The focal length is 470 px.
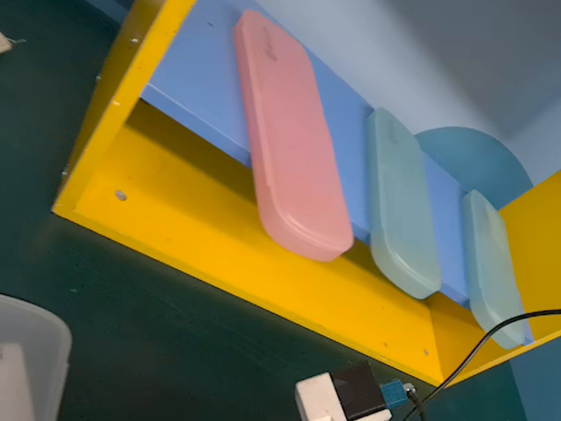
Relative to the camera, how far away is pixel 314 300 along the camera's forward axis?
517mm

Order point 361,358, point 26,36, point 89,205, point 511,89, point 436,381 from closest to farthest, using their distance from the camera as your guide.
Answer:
point 89,205, point 26,36, point 361,358, point 436,381, point 511,89

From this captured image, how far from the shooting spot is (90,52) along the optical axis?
0.517 metres

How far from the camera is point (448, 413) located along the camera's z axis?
58.1 cm

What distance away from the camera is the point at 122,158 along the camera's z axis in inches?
17.64

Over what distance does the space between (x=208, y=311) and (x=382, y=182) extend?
0.624 ft

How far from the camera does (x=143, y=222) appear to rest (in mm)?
425

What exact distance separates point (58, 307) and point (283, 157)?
0.622 ft

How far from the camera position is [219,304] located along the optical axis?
443 millimetres

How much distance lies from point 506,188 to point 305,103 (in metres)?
0.525

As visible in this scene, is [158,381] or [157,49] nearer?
[157,49]

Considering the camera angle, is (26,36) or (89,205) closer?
(89,205)

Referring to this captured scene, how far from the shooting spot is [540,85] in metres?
0.644

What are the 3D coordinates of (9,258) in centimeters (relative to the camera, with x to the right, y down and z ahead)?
(-18.8, 3.5, 35.0)

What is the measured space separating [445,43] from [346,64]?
12.3cm

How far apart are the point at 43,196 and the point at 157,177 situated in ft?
0.324

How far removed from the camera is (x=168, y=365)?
376 millimetres

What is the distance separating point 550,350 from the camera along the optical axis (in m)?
0.797

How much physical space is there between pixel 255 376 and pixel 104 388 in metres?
0.136

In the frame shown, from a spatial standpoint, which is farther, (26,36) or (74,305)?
(26,36)

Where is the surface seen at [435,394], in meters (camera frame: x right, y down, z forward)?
(0.207, 0.230, 0.584)

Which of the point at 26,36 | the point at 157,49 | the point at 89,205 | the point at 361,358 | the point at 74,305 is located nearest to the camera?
the point at 157,49

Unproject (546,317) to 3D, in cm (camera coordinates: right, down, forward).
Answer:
(31.9, 12.1, 52.5)
